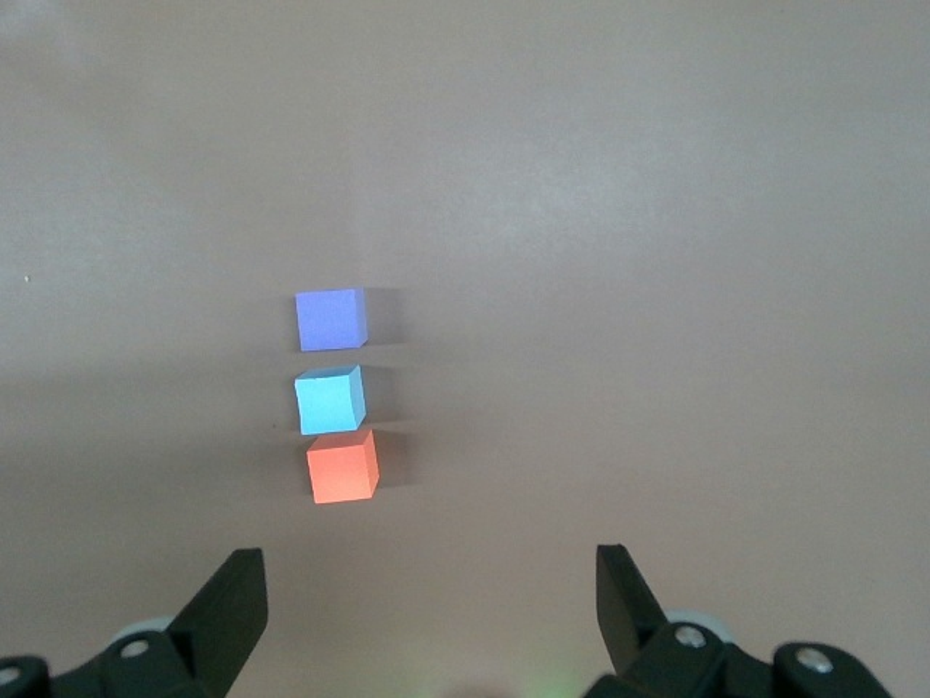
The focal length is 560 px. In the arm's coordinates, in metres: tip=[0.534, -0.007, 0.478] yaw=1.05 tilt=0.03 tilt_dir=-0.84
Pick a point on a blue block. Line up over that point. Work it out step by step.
Blue block: at (330, 396)
Going straight down, the gripper lands at: (459, 341)
Offset right in the picture: about -0.135 m
Offset up in the picture: about -0.048 m
Picture right, in the arm's axes = (cos(yaw), sin(yaw)) = (cos(1.05), sin(1.05)) = (0.498, 0.867)
Picture up, in the arm's axes = (-sin(yaw), cos(yaw)) = (-0.867, 0.498)
Move = offset right * picture right + offset up * picture up = -0.135 * (0.498, 0.867) + (-0.048) * (-0.867, 0.498) = (-0.026, -0.141) m
Target = tip + move = (0.534, -0.007) + (-0.026, -0.141) = (0.508, -0.148) m
Distance to move = sqrt((-0.026)^2 + (-0.141)^2) = 0.143 m
Already lined up (within 0.02 m)? 0.143 >= 0.02, so no
